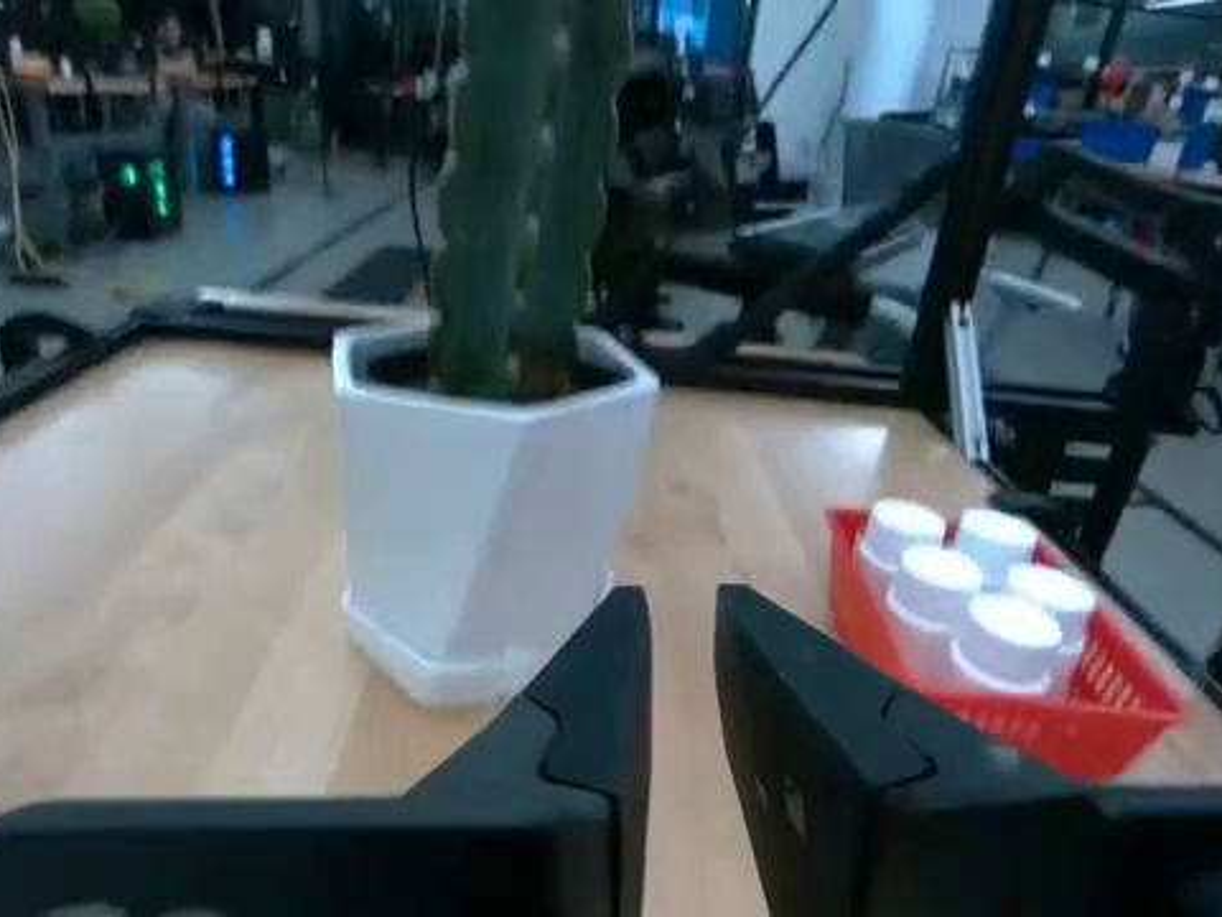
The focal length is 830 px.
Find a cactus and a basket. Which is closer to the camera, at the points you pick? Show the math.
Cactus: at (546, 47), depth: about 28.2 cm
Basket: at (1088, 729), depth: about 33.1 cm
Comparison: 28.2 < 33.1
Closer to the camera: cactus
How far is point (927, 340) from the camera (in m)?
0.78
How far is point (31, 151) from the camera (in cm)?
350.6
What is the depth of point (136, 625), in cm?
38.6
